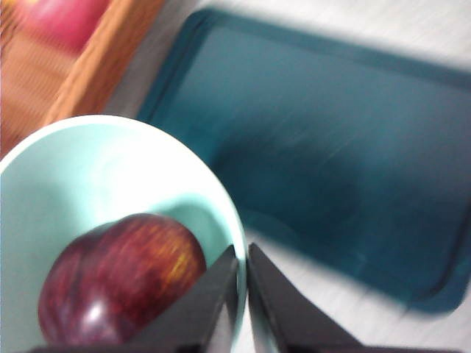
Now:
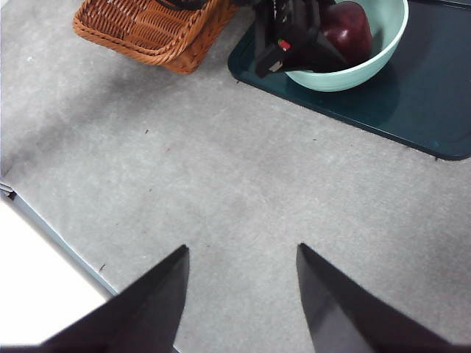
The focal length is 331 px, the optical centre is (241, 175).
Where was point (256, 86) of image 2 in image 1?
hidden
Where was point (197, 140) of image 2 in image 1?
hidden
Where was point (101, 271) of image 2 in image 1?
out of view
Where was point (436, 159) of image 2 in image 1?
[406, 313]
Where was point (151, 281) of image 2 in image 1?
on the gripper
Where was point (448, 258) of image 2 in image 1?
out of view
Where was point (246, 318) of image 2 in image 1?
out of view
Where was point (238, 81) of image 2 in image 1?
hidden
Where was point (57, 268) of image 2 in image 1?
out of view
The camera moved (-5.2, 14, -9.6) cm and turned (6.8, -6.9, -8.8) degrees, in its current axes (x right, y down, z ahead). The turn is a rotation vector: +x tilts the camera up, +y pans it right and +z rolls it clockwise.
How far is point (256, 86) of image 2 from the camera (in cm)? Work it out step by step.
In image 1: hidden, so can't triangulate
Depth by eye ~ 36.5 cm
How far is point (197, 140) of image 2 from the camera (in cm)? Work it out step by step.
In image 1: hidden, so can't triangulate
Depth by eye ~ 36.5 cm
